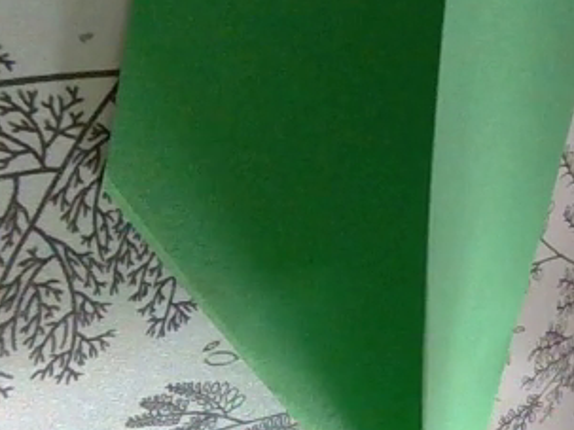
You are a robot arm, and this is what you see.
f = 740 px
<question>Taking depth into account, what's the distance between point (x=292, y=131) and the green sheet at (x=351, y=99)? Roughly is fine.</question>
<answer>10mm</answer>
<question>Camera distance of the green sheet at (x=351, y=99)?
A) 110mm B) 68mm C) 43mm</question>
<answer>A</answer>
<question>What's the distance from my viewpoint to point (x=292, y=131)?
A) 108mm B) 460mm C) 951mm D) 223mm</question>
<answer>A</answer>
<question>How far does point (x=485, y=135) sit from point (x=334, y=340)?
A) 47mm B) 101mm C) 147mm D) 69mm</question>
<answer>A</answer>
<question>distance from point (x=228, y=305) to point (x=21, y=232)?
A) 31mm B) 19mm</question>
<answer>A</answer>
